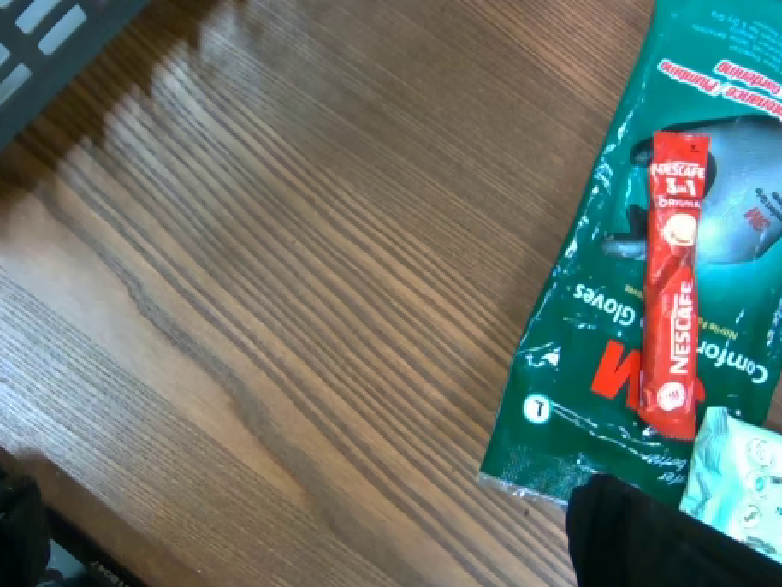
The in-plane displacement between the gripper axis and the packet at <743, 79> amounts to 0.222 meters right and 0.054 meters up.
The arm's lateral step to align the jaws with the pale tissue pack at <772, 490> is 0.220 meters right.
Getting the TCP in line with the red coffee stick at <678, 170> takes 0.185 meters right and 0.012 meters up.
